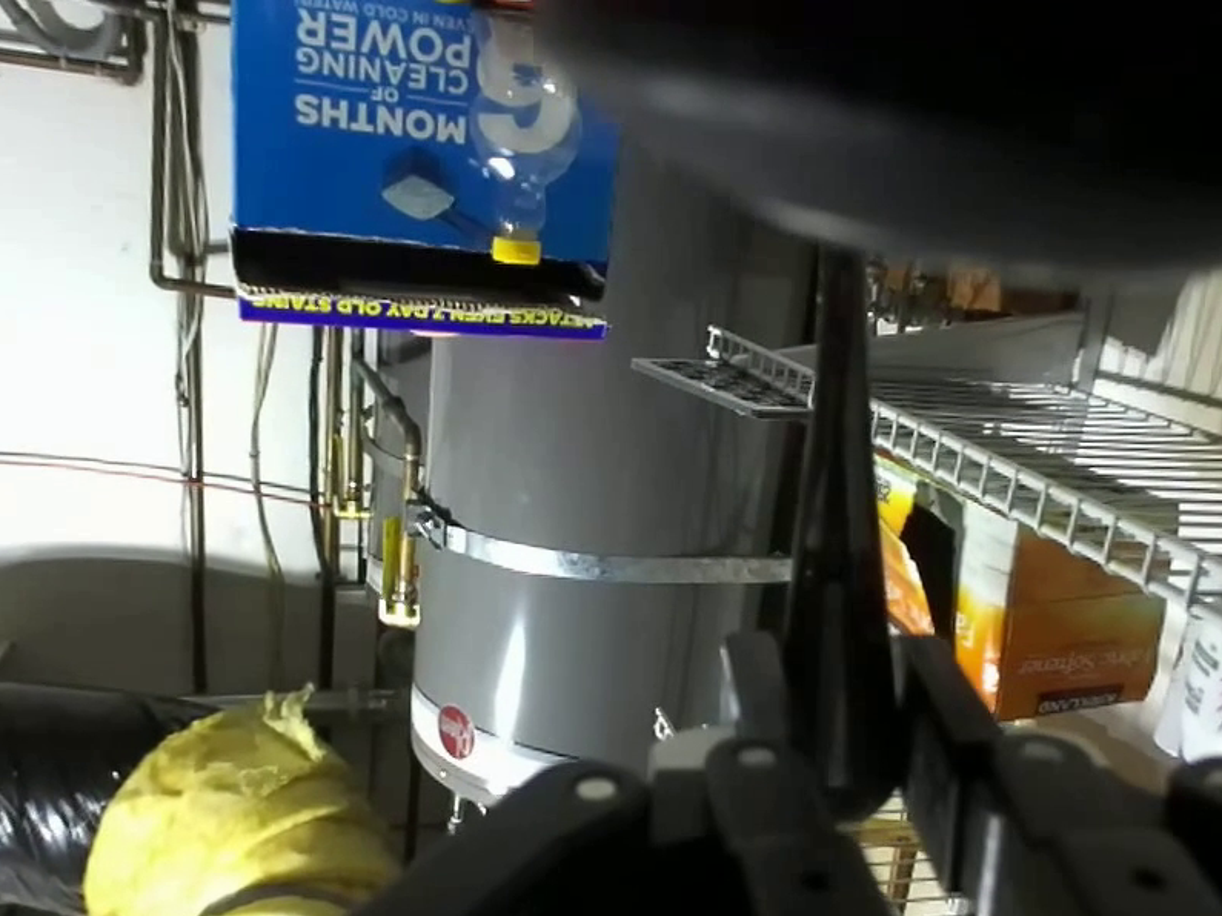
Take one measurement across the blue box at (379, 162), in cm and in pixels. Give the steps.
Physical size ≈ 28.6 cm
Opposite edges: (236, 157), (614, 172)
Apparent size = sqrt((614 - 236)^2 + (172 - 157)^2) = 378 px
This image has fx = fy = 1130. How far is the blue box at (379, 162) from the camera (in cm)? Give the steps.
Distance from the camera = focal length * physical size / apparent size = 1130 * 28.6 / 378 = 85.5 cm
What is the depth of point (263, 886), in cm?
169.3
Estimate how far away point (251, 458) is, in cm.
240.8
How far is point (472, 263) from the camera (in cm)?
89.5
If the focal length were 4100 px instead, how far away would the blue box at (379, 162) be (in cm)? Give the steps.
Distance from the camera = focal length * physical size / apparent size = 4100 * 28.6 / 378 = 310.2 cm
